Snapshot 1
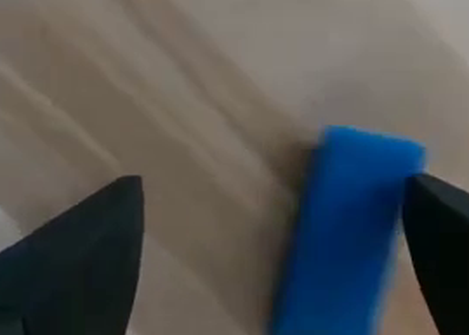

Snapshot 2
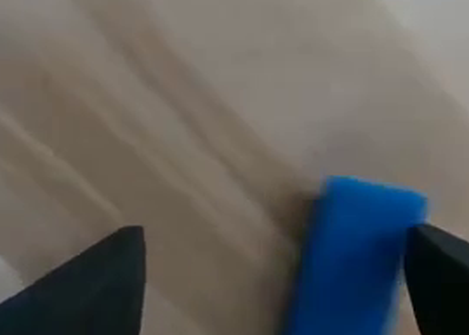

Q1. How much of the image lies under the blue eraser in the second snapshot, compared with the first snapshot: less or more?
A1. less

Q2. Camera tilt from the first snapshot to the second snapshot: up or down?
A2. up

